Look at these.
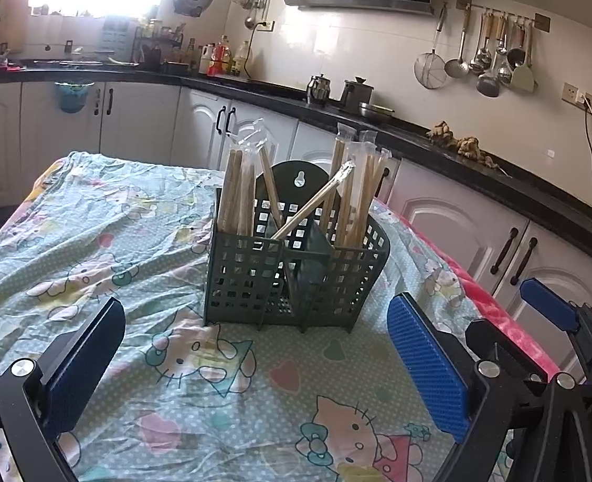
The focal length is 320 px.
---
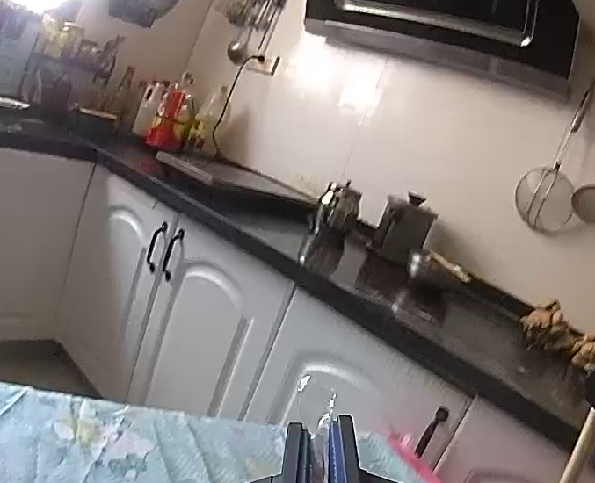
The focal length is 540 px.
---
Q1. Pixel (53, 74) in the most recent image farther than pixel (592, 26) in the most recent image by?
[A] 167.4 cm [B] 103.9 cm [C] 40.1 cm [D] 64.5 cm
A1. [D] 64.5 cm

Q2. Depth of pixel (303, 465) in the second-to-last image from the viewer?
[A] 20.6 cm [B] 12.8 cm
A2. [A] 20.6 cm

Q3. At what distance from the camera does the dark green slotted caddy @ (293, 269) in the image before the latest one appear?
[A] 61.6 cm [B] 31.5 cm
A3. [B] 31.5 cm

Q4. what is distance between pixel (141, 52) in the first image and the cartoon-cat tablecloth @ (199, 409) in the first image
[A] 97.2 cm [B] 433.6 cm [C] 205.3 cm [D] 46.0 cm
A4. [C] 205.3 cm

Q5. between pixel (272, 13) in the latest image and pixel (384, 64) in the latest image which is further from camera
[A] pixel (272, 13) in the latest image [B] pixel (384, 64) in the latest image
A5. [A] pixel (272, 13) in the latest image

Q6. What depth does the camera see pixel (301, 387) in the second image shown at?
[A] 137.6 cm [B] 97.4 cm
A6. [B] 97.4 cm

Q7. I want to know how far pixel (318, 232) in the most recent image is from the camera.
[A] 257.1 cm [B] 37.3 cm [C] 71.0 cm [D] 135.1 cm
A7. [D] 135.1 cm

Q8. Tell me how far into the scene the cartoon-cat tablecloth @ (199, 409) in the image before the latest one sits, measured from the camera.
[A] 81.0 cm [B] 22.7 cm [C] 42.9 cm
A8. [B] 22.7 cm

